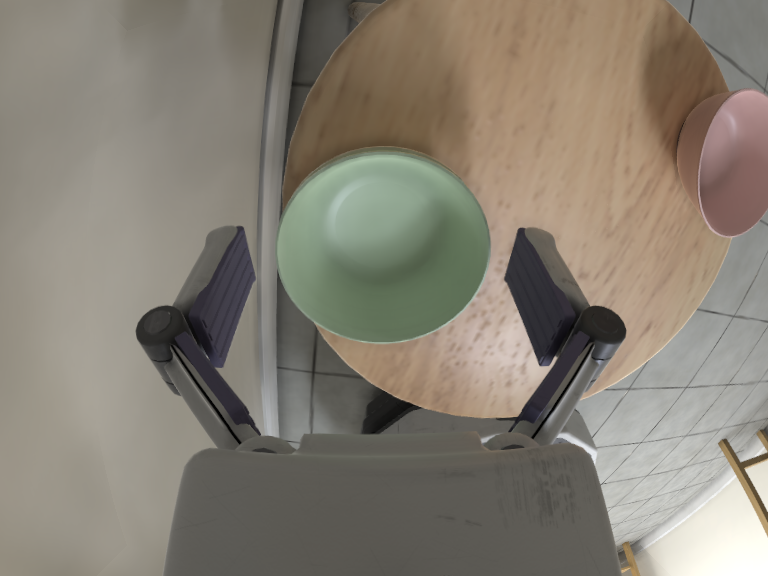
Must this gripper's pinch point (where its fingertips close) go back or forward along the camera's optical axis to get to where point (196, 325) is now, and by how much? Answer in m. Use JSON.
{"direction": "back", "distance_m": 0.040}

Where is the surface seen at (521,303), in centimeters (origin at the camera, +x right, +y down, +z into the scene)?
(4.8, 0.5, 12.7)

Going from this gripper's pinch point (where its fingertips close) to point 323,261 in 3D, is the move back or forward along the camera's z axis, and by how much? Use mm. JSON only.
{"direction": "forward", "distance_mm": 28}

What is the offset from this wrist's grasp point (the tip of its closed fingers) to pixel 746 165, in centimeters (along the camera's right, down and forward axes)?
(20.9, -5.7, 0.3)

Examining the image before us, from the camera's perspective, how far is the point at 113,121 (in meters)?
0.155

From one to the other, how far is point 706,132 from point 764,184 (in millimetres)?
75

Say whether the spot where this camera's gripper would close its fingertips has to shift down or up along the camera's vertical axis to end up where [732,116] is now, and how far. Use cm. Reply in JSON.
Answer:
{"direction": "up", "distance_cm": 8.0}

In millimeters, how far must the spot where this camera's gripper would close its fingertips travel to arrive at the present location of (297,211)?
34

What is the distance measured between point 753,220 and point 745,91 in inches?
2.93

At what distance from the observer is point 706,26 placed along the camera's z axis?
0.421m

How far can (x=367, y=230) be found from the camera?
0.162 m

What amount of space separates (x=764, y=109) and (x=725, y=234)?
0.238 feet

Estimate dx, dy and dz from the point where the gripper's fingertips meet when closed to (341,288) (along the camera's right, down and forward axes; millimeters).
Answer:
(-18, 14, 31)

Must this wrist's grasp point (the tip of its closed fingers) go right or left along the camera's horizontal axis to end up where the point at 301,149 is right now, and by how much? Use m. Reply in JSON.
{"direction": "left", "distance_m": 0.035}

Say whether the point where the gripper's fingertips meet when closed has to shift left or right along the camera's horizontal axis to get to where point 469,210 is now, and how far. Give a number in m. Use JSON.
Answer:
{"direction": "right", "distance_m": 0.032}

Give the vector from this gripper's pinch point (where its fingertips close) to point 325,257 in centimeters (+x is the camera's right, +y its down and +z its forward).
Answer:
(-2.5, 0.0, 2.8)

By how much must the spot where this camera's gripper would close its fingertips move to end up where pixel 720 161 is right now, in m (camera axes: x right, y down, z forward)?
(0.191, -0.058, 0.011)

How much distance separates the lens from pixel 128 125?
0.561 feet

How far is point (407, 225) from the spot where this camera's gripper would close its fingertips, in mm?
31

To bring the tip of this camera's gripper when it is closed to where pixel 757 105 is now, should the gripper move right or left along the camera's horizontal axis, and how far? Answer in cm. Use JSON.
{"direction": "right", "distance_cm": 19.0}
